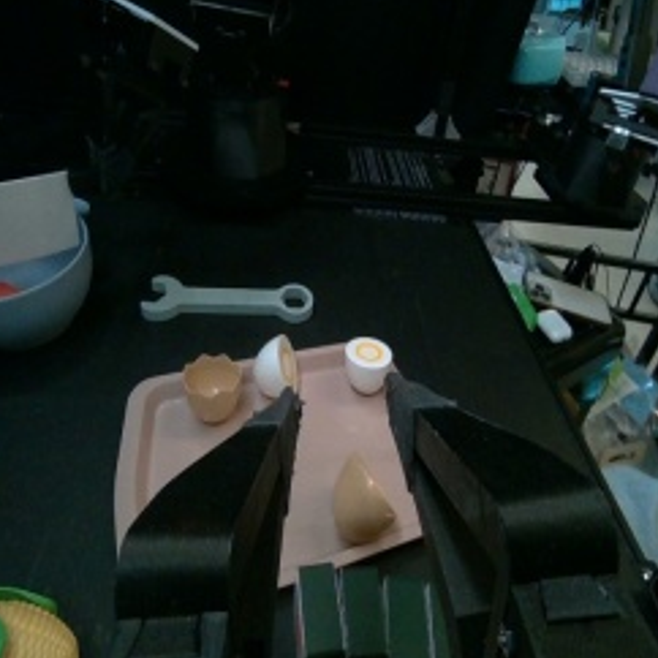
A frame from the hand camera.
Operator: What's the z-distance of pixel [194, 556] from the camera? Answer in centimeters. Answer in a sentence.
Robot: Pixel [194, 556] is at a depth of 7.0 cm.
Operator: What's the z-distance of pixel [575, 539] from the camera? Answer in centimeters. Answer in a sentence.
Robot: Pixel [575, 539] is at a depth of 7.1 cm.
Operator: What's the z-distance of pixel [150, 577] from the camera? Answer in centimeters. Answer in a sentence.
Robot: Pixel [150, 577] is at a depth of 6.9 cm.
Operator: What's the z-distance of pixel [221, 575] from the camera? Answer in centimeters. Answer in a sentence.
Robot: Pixel [221, 575] is at a depth of 6.9 cm.
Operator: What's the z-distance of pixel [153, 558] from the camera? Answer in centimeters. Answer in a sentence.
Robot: Pixel [153, 558] is at a depth of 7.0 cm.
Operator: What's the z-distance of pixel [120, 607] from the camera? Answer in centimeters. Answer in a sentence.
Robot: Pixel [120, 607] is at a depth of 6.8 cm.
